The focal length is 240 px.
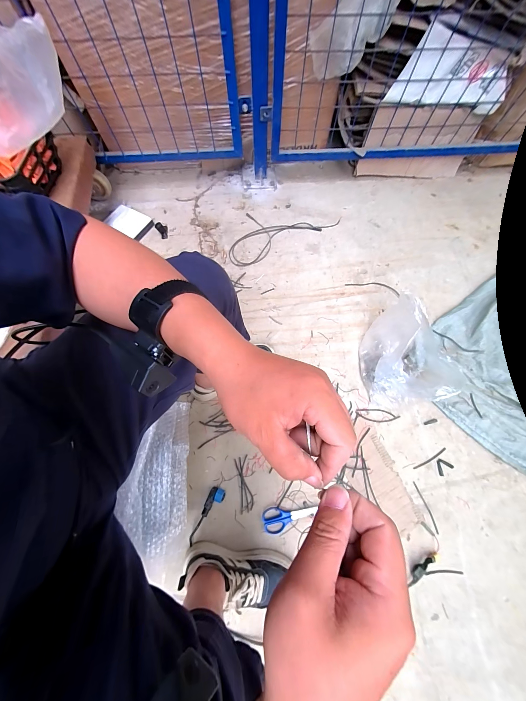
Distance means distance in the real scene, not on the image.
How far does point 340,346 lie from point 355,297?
0.197m

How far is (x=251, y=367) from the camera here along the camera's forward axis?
0.174 metres

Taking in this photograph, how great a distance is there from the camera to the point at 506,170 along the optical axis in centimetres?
102.7

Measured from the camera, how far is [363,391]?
750 mm

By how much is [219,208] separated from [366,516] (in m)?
1.118

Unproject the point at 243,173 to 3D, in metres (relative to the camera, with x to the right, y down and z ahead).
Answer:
(-0.086, -0.764, 1.046)

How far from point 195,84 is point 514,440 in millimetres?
1481

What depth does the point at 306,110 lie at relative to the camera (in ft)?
2.728

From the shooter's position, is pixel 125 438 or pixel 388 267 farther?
pixel 388 267

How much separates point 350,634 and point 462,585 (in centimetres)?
80.5

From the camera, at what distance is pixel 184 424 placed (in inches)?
22.21

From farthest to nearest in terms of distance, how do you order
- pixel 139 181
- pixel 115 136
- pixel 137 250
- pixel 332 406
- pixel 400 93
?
pixel 139 181 > pixel 115 136 > pixel 400 93 > pixel 137 250 > pixel 332 406

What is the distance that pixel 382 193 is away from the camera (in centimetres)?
101.1

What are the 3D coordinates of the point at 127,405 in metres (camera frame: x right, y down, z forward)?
(-0.195, 0.079, 0.351)

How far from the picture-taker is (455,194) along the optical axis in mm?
1007

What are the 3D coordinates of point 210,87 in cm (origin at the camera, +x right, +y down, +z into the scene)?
(-17.5, -87.1, 80.4)

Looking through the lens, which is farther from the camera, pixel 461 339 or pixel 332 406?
pixel 461 339

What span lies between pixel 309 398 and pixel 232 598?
583mm

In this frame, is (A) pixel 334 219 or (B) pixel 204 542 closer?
(B) pixel 204 542

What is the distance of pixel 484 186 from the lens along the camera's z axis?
102.3cm

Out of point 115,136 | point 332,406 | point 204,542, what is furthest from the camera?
point 115,136

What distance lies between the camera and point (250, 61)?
29.24 inches

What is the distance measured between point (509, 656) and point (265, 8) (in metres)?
1.730
